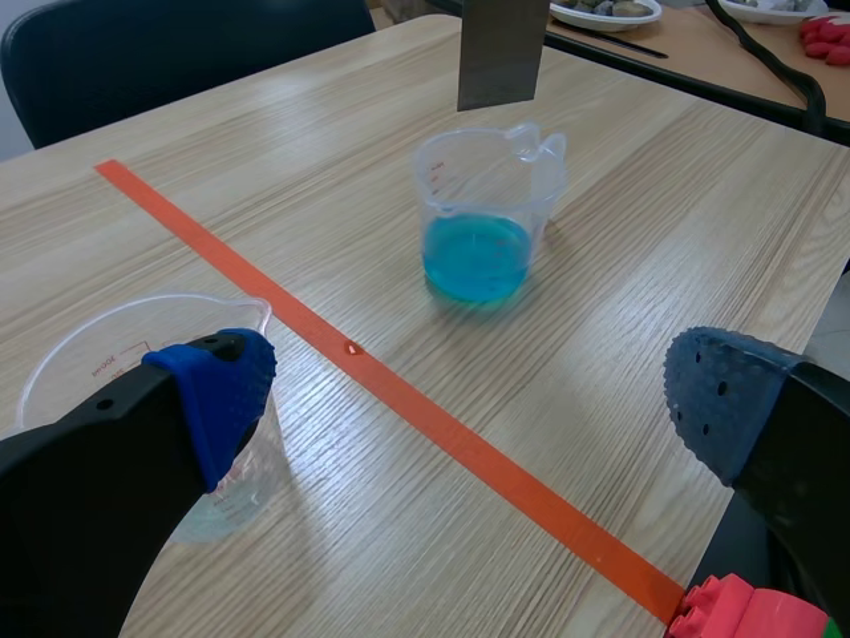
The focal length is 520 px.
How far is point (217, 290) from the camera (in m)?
0.359
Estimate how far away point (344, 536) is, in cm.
25.0
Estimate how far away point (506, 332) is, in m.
0.341
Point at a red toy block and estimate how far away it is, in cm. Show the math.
Position in the image: (724, 608)
Opposite edges: (683, 606), (813, 606)
Size in pixels = 813 − 683 = 130 px
Actual size ≈ 5.0 cm
Distance = focal length × actual size ÷ size in pixels = 520 × 5.0 ÷ 130 = 20.0 cm
